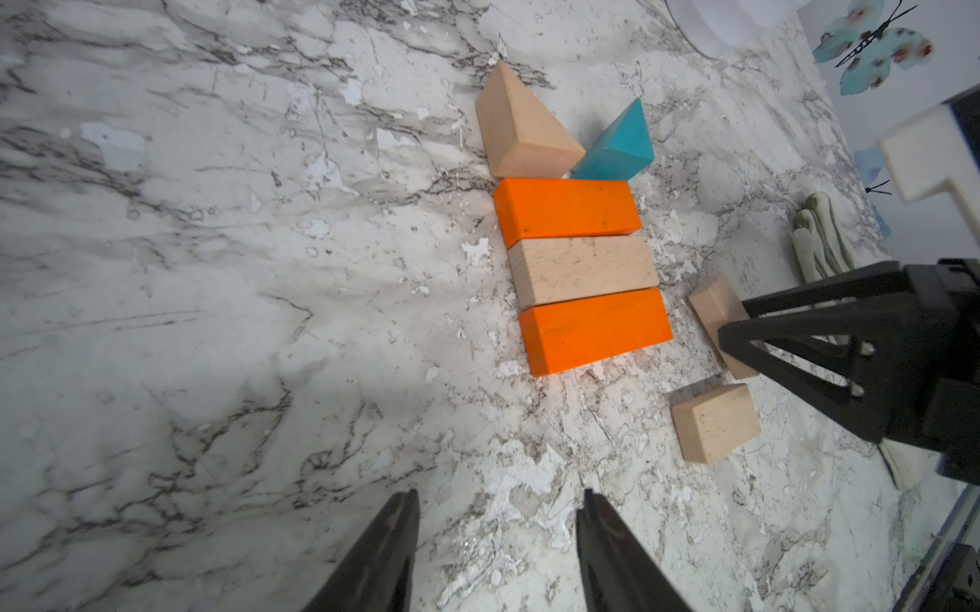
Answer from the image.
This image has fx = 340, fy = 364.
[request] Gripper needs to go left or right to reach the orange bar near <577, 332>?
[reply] right
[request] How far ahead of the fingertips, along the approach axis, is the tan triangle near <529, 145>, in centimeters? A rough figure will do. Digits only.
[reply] 11
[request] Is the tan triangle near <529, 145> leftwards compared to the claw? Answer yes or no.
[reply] No
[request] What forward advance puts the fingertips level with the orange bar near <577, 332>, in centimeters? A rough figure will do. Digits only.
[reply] 8
